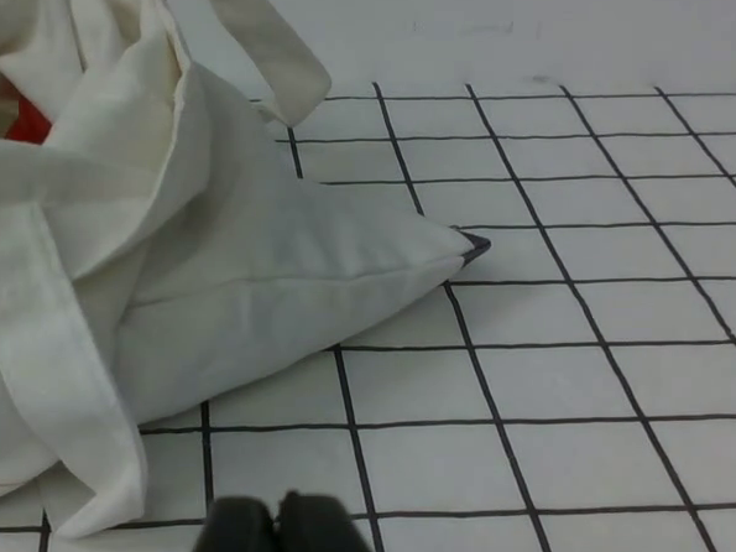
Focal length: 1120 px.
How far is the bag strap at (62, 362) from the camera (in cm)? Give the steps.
Actual span ≈ 2.7 cm
Opposite edges: (5, 384), (99, 349)
Span in pixels = √((99 − 5)² + (384 − 349)²) = 100 px
Depth = focal length × actual span ÷ span in pixels = 1120 × 2.7 ÷ 100 = 30.2 cm
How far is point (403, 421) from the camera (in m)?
0.369
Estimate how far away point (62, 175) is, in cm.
29.7
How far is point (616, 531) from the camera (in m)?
0.332
